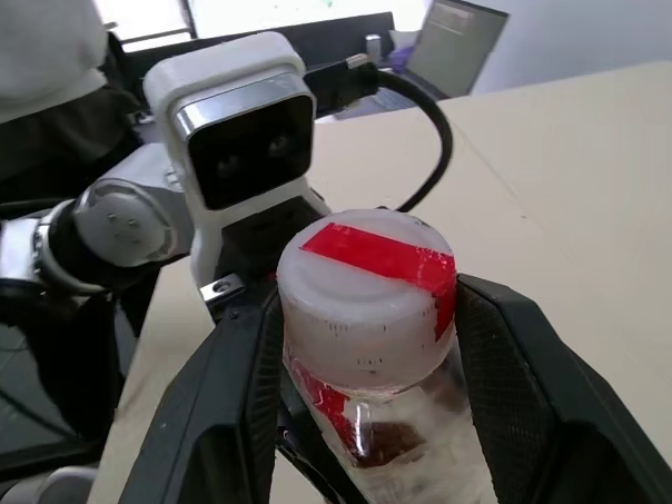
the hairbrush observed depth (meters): no hairbrush in this image
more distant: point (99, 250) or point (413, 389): point (99, 250)
